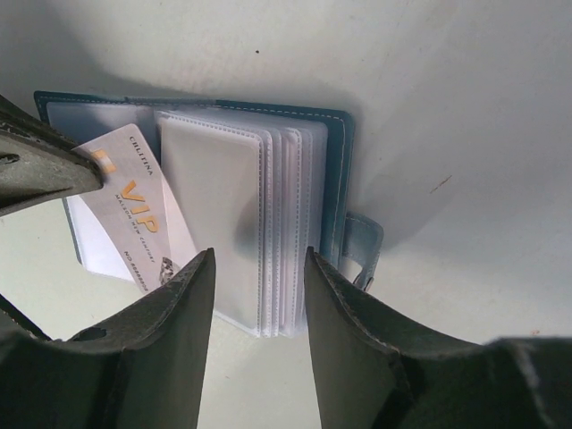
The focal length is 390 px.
Input: Relative to the camera, is the point at (436,79) farther off than the point at (77,297)?
Output: no
Input: Between the point at (436,79) and the point at (229,71), what's the distance?
Output: Just about 7.8 cm.
Input: Could you work out the distance between the point at (208,37) and the point at (273,209)?
Output: Just about 7.4 cm.
Input: Quick one: depth of the point at (273,209)?
Output: I'd say 14.5 cm.
Input: How far is the point at (494,245) away from the point at (429,132)?
Output: That's roughly 4.9 cm.
Input: Depth reading at the point at (429,132)?
Output: 13.8 cm.
Input: How far does the point at (494,245) lie from the point of view of this shot?
Output: 14.6 cm, roughly.
Input: please estimate depth for the point at (229,71)
Output: About 15.5 cm.
